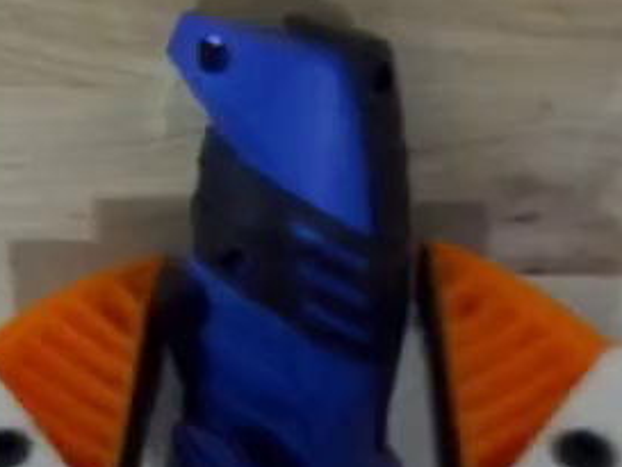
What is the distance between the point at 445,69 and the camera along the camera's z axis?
0.19 metres

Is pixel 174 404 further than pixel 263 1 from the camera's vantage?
Yes

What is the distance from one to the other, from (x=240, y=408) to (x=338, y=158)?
6.4 centimetres

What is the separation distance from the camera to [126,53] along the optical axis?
0.18m

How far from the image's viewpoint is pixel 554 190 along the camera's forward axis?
0.21 meters

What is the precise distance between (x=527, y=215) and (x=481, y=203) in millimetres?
12

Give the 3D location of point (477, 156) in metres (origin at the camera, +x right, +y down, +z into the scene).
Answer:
(0.040, -0.019, 0.203)

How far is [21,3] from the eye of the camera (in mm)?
176

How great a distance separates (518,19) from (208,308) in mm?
96

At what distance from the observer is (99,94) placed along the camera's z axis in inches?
7.29

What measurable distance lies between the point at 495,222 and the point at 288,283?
67mm

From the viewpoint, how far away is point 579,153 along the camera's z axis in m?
0.21

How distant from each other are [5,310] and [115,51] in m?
0.07

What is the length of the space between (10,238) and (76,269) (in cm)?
1.7

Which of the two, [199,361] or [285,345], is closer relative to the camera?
[285,345]

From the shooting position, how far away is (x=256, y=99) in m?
0.18

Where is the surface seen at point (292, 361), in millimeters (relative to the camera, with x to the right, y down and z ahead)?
(-4, 27, 173)

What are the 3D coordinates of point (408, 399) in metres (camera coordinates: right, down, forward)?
(0.027, 0.046, 0.230)

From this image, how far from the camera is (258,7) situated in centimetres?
18.3

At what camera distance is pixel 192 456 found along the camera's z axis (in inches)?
7.69
